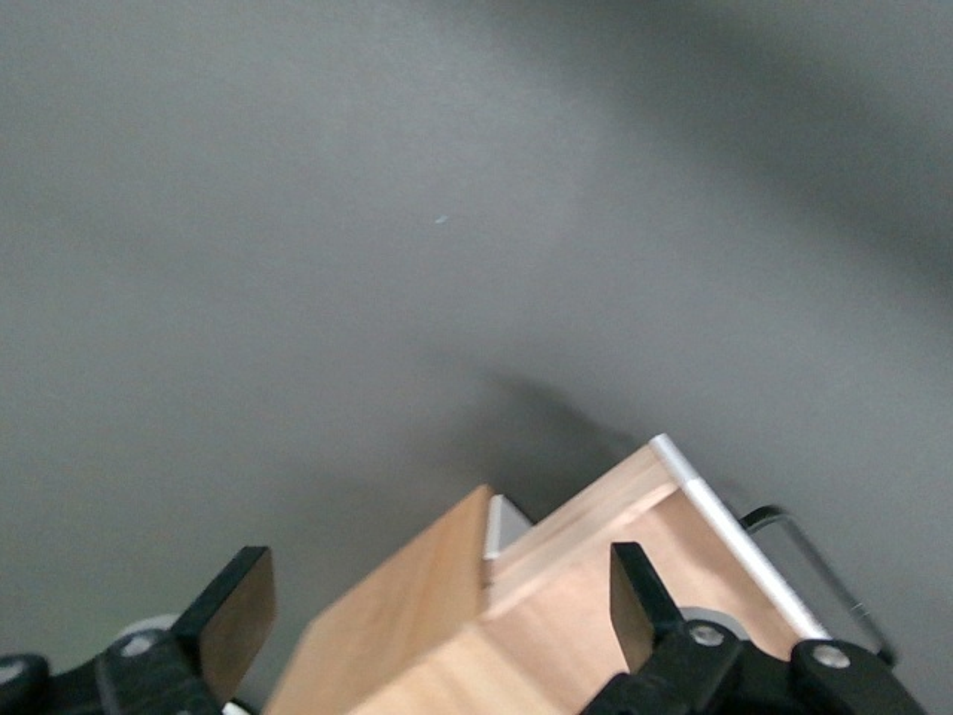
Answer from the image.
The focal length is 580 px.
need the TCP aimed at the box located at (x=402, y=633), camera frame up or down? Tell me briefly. Shift down.
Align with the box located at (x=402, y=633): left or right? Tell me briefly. Left, that's it.
